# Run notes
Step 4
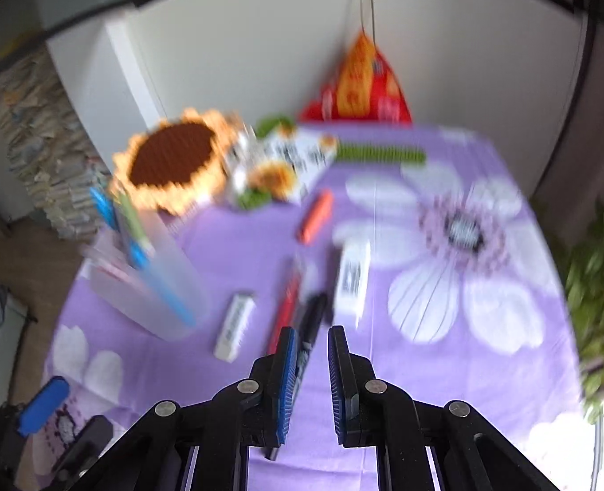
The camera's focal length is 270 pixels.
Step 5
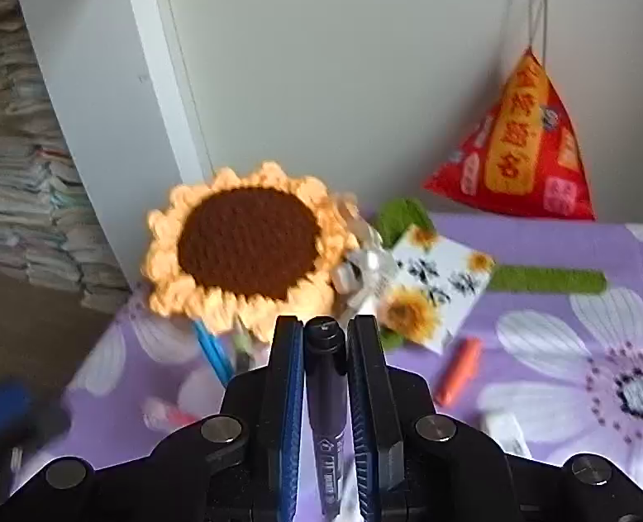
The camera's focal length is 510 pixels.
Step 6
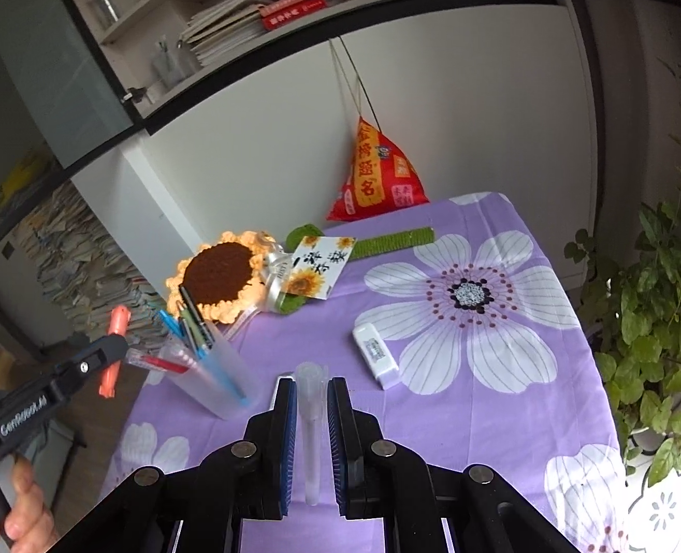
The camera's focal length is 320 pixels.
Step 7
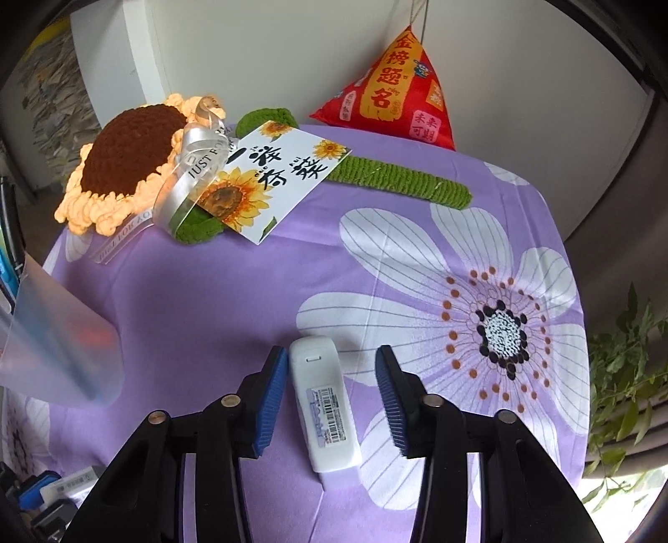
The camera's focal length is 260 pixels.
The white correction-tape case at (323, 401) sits 11.0 cm from the camera.
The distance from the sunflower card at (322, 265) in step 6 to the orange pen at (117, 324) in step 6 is 28.3 cm.
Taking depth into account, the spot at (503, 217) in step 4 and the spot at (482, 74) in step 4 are 42.4 cm apart.
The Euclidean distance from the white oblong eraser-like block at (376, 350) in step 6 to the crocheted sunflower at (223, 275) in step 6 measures 25.5 cm.
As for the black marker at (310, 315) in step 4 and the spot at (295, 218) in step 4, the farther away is the spot at (295, 218) in step 4.
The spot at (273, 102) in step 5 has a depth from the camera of 72.8 cm.
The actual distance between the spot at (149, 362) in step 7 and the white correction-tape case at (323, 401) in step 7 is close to 11.4 cm.
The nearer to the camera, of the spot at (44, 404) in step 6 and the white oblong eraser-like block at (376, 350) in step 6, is the spot at (44, 404) in step 6.
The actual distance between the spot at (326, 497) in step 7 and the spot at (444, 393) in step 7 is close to 8.7 cm.
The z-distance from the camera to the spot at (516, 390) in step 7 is 12.5 cm.
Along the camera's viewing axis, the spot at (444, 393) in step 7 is 12.7 cm out.
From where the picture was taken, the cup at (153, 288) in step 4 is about 16.4 cm away.
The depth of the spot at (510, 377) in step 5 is 37.9 cm.
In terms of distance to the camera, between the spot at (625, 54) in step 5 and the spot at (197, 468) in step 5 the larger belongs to the spot at (625, 54) in step 5.
